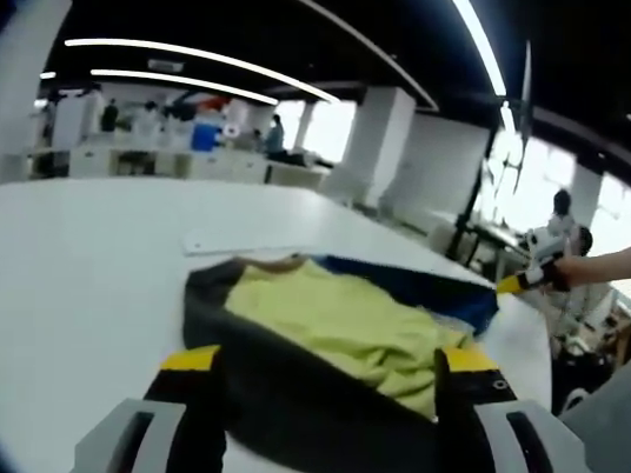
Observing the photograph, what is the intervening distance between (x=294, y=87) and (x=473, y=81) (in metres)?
3.958

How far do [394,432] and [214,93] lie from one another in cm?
681.6

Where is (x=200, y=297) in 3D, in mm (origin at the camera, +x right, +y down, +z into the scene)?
(-139, 71, 272)

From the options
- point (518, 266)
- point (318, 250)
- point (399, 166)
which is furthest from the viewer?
point (399, 166)

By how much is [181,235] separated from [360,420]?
42.3 cm

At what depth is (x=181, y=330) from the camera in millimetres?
226

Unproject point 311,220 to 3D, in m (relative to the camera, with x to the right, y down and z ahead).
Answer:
(-0.012, -0.048, 0.748)

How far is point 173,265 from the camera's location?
333 millimetres

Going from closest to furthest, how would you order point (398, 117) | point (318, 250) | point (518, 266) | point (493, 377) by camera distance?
point (493, 377) < point (318, 250) < point (518, 266) < point (398, 117)

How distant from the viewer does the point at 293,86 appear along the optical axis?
5.135 metres

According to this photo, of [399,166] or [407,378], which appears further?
[399,166]

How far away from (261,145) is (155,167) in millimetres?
2012

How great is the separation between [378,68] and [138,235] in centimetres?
438.2

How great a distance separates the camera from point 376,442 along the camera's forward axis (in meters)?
0.152

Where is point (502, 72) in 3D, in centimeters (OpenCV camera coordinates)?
(221.4, -203.8, 188.0)

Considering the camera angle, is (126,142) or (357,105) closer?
(126,142)

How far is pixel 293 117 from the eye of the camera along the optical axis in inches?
222.27

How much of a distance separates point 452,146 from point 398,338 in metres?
4.801

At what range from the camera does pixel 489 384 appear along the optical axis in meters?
0.063

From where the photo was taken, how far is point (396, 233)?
886 mm

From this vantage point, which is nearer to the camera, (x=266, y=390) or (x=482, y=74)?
(x=266, y=390)

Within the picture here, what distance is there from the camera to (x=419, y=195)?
4422 mm

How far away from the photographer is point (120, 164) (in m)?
3.281
